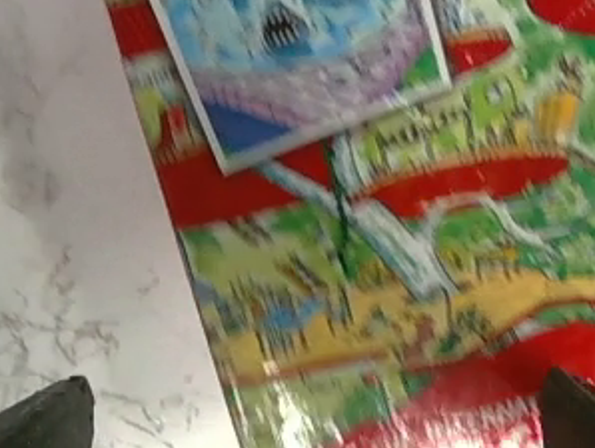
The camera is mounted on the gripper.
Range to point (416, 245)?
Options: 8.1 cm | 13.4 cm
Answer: 13.4 cm
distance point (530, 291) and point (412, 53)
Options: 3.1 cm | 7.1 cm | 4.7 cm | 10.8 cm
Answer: 4.7 cm
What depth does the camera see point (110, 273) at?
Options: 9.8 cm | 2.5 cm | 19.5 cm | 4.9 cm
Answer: 19.5 cm
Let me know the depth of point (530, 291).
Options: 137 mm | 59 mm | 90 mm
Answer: 137 mm
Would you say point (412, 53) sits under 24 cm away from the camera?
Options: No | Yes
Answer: Yes
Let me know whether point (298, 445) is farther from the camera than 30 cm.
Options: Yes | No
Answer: No
